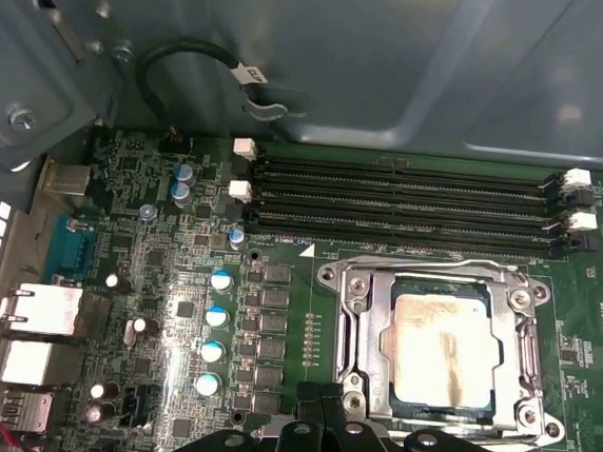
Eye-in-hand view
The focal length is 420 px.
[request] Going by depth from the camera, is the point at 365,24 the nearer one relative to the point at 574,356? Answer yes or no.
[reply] yes
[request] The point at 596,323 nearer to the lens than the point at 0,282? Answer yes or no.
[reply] no
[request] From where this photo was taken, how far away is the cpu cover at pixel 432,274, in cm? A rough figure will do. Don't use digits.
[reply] eighteen centimetres
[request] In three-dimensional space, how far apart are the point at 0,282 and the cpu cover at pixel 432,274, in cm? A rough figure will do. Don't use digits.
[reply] sixteen centimetres
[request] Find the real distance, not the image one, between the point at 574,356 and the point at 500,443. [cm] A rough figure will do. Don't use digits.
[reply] five centimetres
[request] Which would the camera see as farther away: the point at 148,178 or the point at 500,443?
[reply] the point at 148,178
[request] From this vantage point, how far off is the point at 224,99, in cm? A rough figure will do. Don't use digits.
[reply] eighteen centimetres
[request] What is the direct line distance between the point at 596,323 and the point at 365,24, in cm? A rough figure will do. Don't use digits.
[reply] sixteen centimetres
